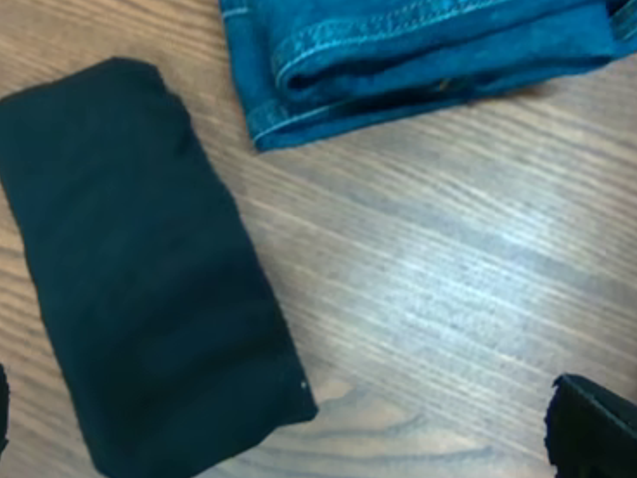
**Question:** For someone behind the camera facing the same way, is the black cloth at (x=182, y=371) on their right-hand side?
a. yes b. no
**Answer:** b

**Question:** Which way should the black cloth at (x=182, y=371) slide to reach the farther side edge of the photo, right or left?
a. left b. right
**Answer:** b

